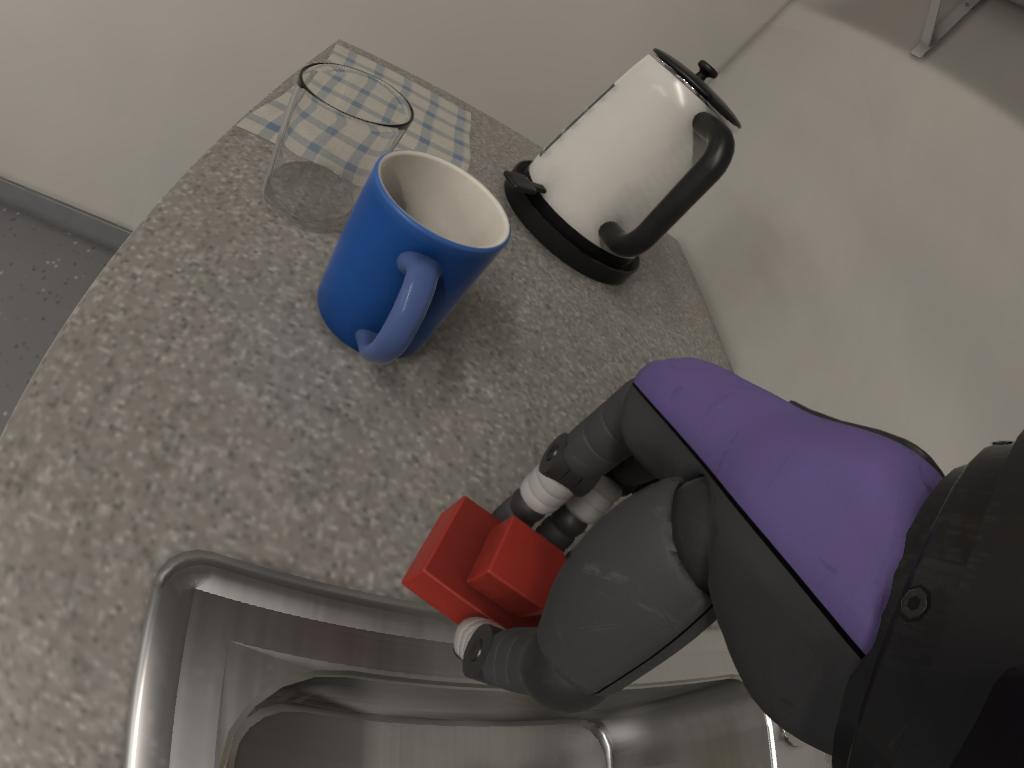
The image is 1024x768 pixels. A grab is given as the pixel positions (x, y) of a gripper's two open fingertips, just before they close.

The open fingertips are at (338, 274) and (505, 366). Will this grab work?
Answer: No

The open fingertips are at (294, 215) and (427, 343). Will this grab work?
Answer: No

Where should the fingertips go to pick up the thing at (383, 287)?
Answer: [[345, 194], [470, 302]]

